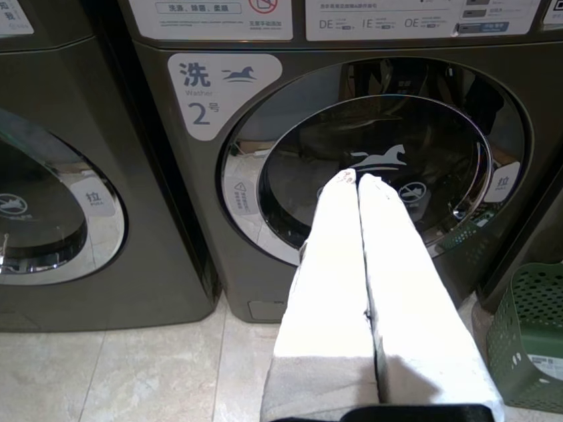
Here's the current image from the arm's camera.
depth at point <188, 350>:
1.221 m
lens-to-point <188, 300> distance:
1.150 m
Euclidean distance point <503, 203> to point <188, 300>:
0.782 m
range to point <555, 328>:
1.129 m
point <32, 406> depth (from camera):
1.162 m
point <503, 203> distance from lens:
0.816 m
